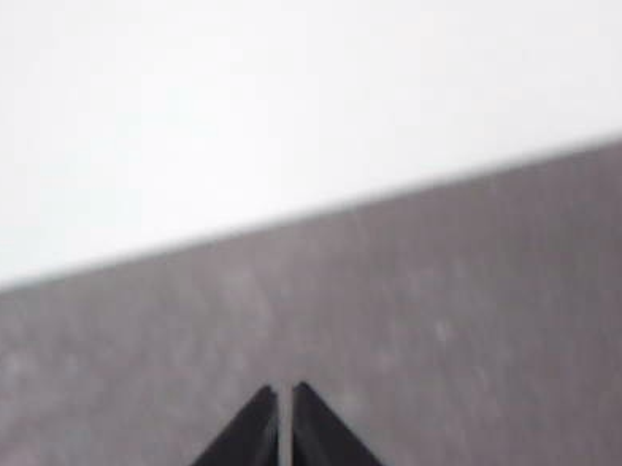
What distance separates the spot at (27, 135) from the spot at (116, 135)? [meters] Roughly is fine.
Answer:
0.10 meters
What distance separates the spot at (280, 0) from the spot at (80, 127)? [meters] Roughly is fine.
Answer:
0.26 meters
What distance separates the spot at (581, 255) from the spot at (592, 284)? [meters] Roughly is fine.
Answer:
0.04 meters
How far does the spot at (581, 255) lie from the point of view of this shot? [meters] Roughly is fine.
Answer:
0.56 meters
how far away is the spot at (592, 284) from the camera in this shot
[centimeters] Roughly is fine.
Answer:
52 centimeters
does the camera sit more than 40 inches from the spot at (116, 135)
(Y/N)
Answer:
N
